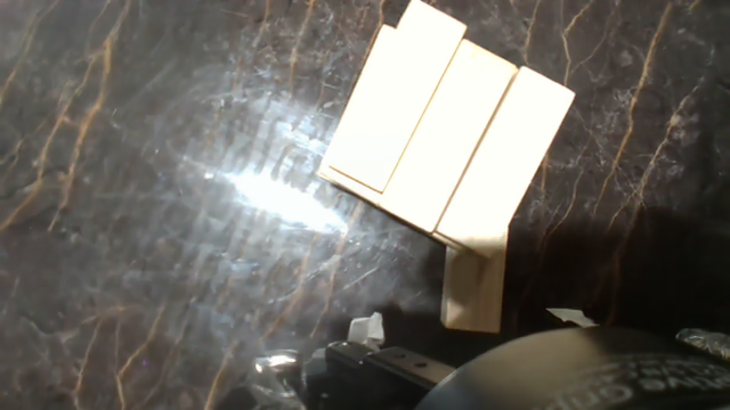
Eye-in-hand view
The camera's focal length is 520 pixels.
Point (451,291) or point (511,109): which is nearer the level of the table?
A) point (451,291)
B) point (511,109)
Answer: A) point (451,291)
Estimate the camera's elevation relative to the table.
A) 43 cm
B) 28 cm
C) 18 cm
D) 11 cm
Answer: B) 28 cm
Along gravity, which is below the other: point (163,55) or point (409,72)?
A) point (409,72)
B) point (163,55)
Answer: B) point (163,55)
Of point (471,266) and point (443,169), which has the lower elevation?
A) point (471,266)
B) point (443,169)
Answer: A) point (471,266)
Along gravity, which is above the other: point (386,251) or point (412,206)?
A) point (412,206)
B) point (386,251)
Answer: A) point (412,206)
